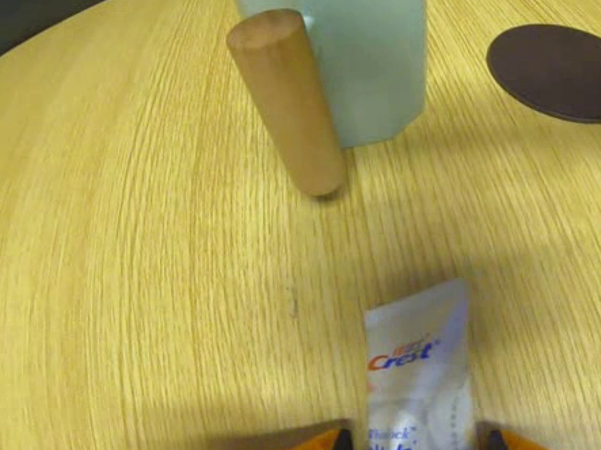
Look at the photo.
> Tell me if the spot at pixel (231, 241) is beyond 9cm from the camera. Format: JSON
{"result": true}
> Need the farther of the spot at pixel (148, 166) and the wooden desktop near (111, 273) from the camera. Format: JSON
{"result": "spot at pixel (148, 166)"}
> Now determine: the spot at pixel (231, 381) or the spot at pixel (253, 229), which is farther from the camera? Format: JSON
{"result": "spot at pixel (253, 229)"}
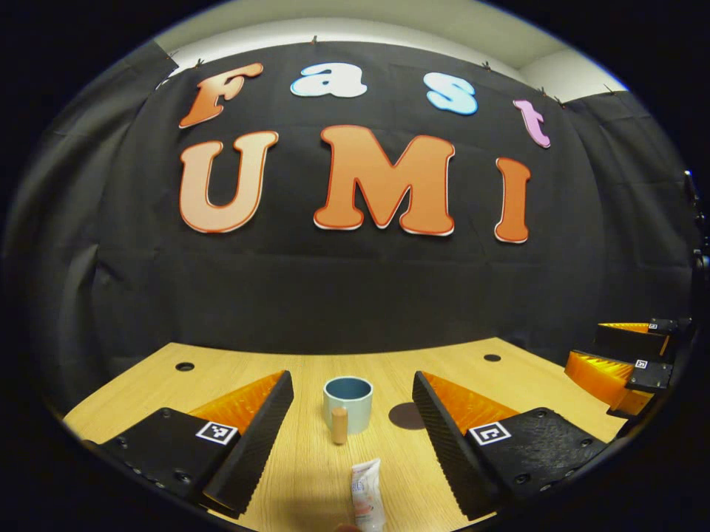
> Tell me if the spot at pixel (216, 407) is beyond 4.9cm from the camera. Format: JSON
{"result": true}
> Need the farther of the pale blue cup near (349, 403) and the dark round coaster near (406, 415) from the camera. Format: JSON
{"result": "dark round coaster"}
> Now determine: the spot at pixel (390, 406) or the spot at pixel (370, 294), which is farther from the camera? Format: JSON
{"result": "spot at pixel (370, 294)"}
